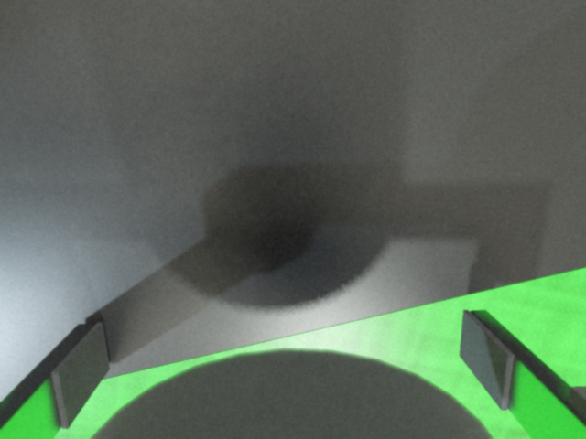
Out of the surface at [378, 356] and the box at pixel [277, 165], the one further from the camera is the surface at [378, 356].
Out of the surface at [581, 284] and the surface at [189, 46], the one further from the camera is the surface at [581, 284].
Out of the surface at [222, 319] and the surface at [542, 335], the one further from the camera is the surface at [542, 335].
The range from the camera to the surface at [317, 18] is 86 millimetres.
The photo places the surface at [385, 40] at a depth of 87 millimetres.
